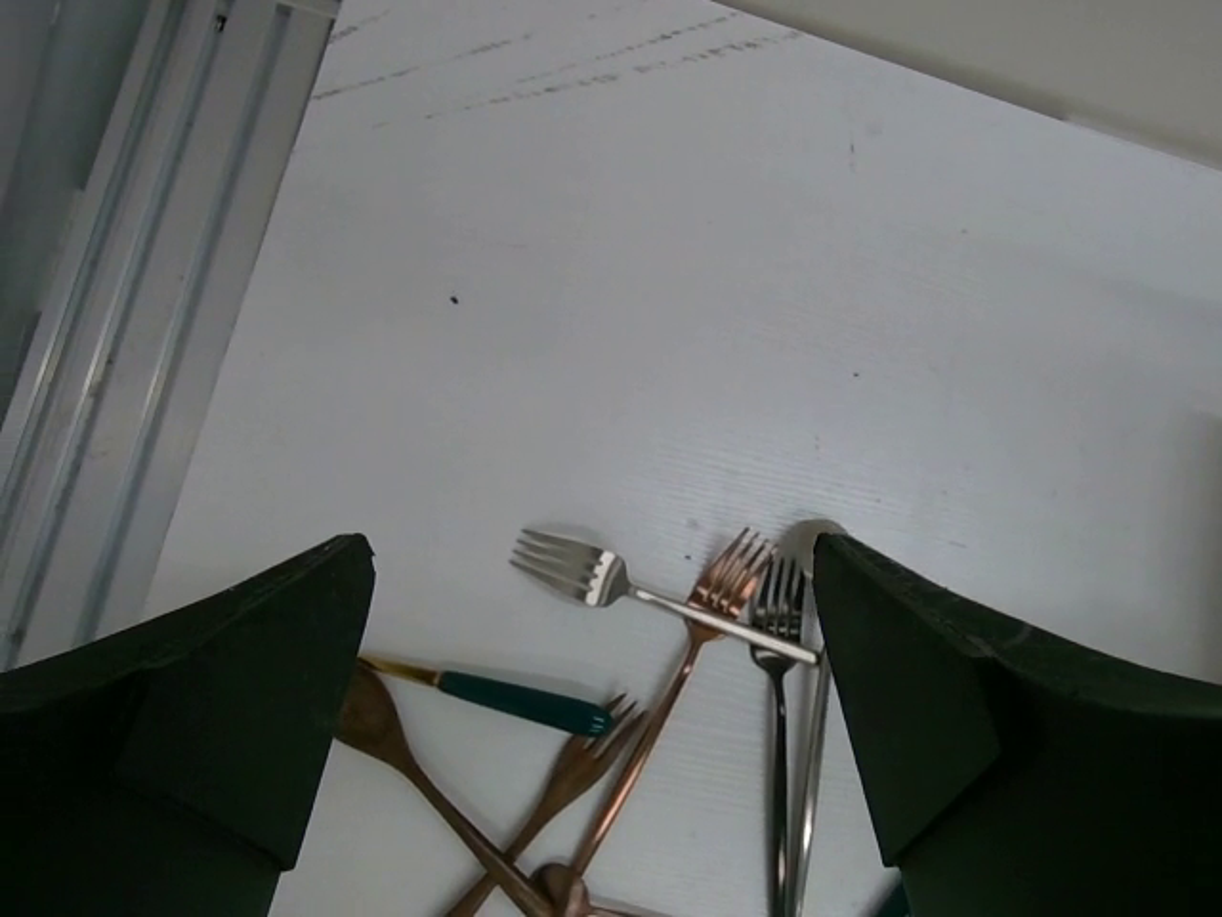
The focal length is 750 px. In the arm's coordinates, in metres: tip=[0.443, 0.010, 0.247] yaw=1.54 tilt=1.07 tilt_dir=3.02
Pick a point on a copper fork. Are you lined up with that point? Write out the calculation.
Copper fork: pixel (724, 583)
Spot straight below the gripper: (532, 582)
Gap right in the picture ≈ 0.098 m
Gap up in the picture ≈ -0.002 m
Picture right, in the arm's axes = (cos(yaw), sin(yaw)) = (cos(1.54), sin(1.54)) = (0.031, 1.000)
Picture up, in the arm's axes = (-sin(yaw), cos(yaw)) = (-1.000, 0.031)
Move = gap right × picture right + gap up × picture up = 0.098 × (0.031, 1.000) + (-0.002) × (-1.000, 0.031) = (0.005, 0.098) m
Target = tip + move = (0.443, 0.010) + (0.005, 0.098) = (0.448, 0.108) m
Length of the move = √(0.005² + 0.098²) = 0.098 m
Lined up (within 0.02 m)? 0.098 ≥ 0.02, so no
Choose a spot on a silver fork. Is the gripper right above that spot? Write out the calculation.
Silver fork: pixel (594, 575)
Spot straight below the gripper: (532, 582)
Gap right in the picture ≈ 0.031 m
Gap up in the picture ≈ 0.003 m
Picture right, in the arm's axes = (cos(yaw), sin(yaw)) = (cos(1.54), sin(1.54)) = (0.031, 1.000)
Picture up, in the arm's axes = (-sin(yaw), cos(yaw)) = (-1.000, 0.031)
Move = gap right × picture right + gap up × picture up = 0.031 × (0.031, 1.000) + 0.003 × (-1.000, 0.031) = (-0.002, 0.031) m
Target = tip + move = (0.443, 0.010) + (-0.002, 0.031) = (0.441, 0.041) m
Length of the move = √((-0.002)² + 0.031²) = 0.031 m
Lined up (within 0.02 m)? 0.031 ≥ 0.02, so no
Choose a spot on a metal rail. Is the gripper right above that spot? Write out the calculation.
Metal rail: pixel (115, 344)
Spot straight below the gripper: (532, 582)
Gap right in the picture ≈ -0.208 m
Gap up in the picture ≈ 0.118 m
Picture right, in the arm's axes = (cos(yaw), sin(yaw)) = (cos(1.54), sin(1.54)) = (0.031, 1.000)
Picture up, in the arm's axes = (-sin(yaw), cos(yaw)) = (-1.000, 0.031)
Move = gap right × picture right + gap up × picture up = -0.208 × (0.031, 1.000) + 0.118 × (-1.000, 0.031) = (-0.124, -0.204) m
Target = tip + move = (0.443, 0.010) + (-0.124, -0.204) = (0.319, -0.194) m
Length of the move = √((-0.124)² + (-0.204)²) = 0.239 m
Lined up (within 0.02 m)? 0.239 ≥ 0.02, so no
